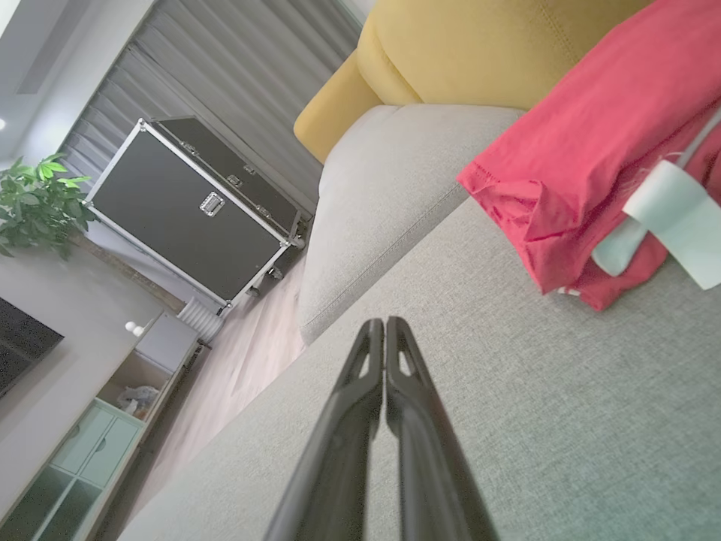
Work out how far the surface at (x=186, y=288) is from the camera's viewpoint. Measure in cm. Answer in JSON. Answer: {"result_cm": 377.9}
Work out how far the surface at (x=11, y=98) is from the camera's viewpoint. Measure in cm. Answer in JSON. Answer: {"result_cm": 299.5}
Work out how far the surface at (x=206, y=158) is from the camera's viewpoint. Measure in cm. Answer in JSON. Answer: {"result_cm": 270.7}
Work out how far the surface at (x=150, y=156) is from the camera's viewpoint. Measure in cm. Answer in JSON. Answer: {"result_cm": 246.4}
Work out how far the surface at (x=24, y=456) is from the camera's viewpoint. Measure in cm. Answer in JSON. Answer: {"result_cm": 195.9}
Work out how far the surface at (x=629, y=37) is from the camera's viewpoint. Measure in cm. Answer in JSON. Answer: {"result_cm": 20.2}
